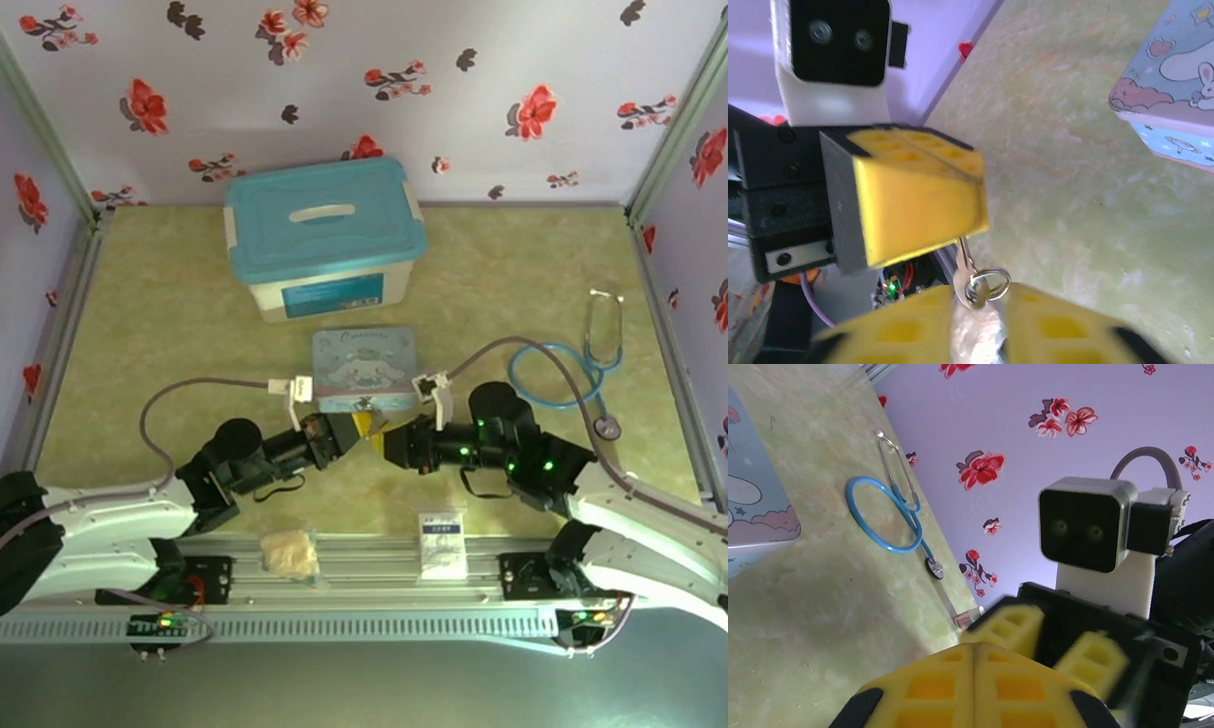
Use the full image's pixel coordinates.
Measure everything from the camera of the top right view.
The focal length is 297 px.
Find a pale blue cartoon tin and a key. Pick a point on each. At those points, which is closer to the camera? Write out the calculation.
Pale blue cartoon tin: pixel (1175, 91), depth ≈ 17.8 cm
Key: pixel (967, 261), depth ≈ 9.9 cm
Compare the depths: 9.9 < 17.8
Closer: key
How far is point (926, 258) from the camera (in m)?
0.412
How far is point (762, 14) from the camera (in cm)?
52.0
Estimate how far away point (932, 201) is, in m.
0.084
